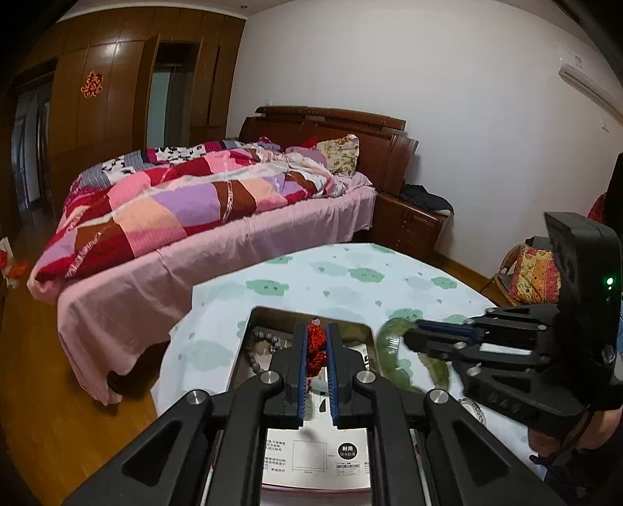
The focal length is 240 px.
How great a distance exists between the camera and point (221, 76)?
7.810ft

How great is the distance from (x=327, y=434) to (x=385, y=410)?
183mm

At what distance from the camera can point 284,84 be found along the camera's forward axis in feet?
7.125

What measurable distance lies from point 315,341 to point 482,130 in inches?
81.71

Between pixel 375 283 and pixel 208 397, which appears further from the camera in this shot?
pixel 375 283

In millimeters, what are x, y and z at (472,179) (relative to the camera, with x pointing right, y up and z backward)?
(1252, 701, -1497)

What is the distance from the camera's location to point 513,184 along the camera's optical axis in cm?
129.5

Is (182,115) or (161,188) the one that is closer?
(161,188)

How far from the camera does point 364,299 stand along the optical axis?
39.8 cm

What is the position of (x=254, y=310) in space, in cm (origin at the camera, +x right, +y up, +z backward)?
(-7.1, -5.0, -27.6)

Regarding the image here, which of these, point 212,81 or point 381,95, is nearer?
point 381,95

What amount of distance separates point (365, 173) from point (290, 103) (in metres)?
1.370

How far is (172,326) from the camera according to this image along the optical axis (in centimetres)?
72.7

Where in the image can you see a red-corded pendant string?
(316,346)

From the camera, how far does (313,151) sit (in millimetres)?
1667

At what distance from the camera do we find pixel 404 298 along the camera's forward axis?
415mm

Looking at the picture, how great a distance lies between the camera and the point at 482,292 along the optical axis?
3.688 ft

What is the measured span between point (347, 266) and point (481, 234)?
1750 millimetres
